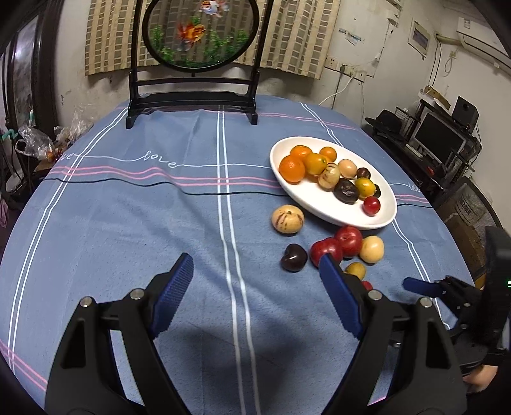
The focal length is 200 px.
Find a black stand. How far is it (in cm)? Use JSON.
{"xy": [191, 95], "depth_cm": 46.2}
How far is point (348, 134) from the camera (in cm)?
53.6
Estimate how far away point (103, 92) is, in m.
0.82
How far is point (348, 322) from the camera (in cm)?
6.7
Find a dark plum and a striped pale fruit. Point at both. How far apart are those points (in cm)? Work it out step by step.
Dark plum: at (294, 257), depth ≈ 20.7 cm
Striped pale fruit: at (286, 220), depth ≈ 23.5 cm
Gap in the image plane ≈ 3.9 cm
Depth gap = 23.5 - 20.7 = 2.8 cm
Total distance = √(gap in the image plane² + depth gap²) = √(3.9² + 2.8²) = 4.8 cm
